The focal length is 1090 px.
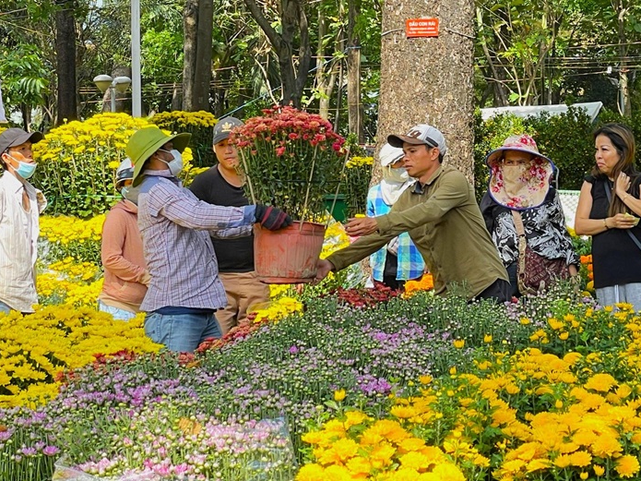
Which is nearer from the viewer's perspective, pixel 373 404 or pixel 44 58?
pixel 373 404

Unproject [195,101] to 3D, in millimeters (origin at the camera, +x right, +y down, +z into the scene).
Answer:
(-1985, -2204, 17237)

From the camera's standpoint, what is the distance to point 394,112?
834cm

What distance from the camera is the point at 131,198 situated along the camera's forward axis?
20.9 ft

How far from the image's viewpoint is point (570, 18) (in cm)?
4149

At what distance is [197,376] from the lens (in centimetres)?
443

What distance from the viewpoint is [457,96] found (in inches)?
324

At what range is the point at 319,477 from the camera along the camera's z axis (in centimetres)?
303

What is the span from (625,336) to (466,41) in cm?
377

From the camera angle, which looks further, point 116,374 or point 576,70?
point 576,70

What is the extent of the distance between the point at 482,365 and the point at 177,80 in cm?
4444

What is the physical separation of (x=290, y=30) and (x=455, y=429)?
1115cm

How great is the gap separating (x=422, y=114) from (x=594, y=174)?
1874 millimetres

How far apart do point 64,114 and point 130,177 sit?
45.9ft

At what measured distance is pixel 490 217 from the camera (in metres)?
6.78

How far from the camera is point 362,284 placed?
26.9 ft

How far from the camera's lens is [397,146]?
6050 millimetres

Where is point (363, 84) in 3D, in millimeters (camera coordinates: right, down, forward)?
(1656, -5955, 41592)

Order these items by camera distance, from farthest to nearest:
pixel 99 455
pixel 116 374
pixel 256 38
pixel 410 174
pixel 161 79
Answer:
pixel 161 79 → pixel 256 38 → pixel 410 174 → pixel 116 374 → pixel 99 455

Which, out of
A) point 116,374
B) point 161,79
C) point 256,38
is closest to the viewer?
point 116,374

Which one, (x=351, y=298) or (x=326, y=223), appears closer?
(x=326, y=223)

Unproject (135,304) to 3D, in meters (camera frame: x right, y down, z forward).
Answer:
(-1.12, 0.38, 6.55)

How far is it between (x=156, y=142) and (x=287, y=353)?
1271 mm
